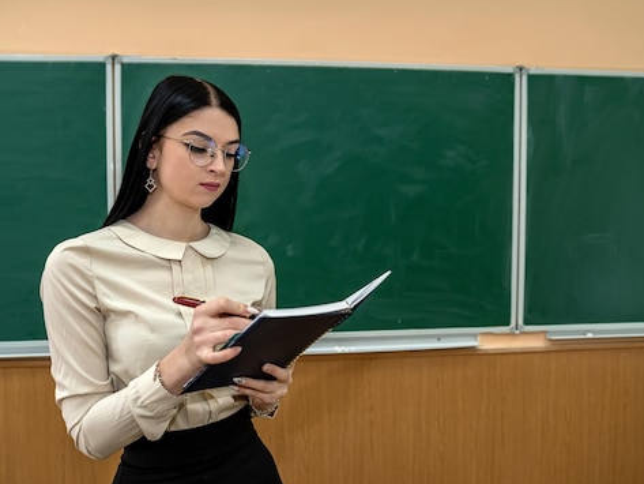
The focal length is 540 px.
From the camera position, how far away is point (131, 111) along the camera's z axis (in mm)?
2051

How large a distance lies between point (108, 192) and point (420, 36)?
1435 millimetres

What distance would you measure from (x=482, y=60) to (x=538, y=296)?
1049 millimetres

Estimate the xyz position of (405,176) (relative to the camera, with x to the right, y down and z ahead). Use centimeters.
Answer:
(35, -27, 227)

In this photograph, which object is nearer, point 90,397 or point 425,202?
point 90,397

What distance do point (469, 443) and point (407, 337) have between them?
1.77ft

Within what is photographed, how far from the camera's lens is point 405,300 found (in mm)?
2304

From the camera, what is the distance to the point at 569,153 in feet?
7.81

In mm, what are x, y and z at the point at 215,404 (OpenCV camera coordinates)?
(-222, 337, 1110)

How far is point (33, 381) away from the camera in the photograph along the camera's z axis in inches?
80.6

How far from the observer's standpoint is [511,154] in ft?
7.69

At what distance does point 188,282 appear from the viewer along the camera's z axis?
3.69 feet

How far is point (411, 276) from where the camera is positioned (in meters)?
2.30

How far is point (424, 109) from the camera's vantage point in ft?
7.45

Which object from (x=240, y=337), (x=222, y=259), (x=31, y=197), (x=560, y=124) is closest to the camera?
(x=240, y=337)

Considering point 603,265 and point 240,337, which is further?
point 603,265

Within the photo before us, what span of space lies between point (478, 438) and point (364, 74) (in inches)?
64.2

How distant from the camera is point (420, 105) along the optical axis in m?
2.27

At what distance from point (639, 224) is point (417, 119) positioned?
1.11 meters

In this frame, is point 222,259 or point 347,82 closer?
point 222,259

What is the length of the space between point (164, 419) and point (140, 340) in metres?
0.16

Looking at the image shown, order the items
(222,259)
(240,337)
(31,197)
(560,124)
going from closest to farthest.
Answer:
(240,337) < (222,259) < (31,197) < (560,124)

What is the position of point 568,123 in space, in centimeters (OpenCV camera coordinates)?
(106, -51, 237)
